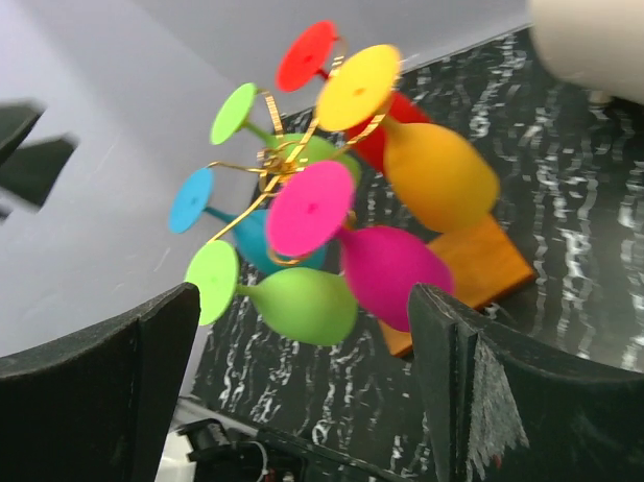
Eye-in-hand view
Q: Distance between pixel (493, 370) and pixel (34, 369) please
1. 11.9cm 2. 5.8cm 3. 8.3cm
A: 3. 8.3cm
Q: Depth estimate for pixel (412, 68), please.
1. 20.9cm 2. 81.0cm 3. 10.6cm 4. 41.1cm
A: 2. 81.0cm
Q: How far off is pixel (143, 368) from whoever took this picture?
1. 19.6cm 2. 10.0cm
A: 2. 10.0cm
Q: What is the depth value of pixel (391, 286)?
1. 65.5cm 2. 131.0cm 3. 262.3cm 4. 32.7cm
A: 4. 32.7cm
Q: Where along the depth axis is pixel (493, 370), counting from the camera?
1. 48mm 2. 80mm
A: 2. 80mm
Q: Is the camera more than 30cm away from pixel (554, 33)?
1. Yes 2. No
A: 1. Yes
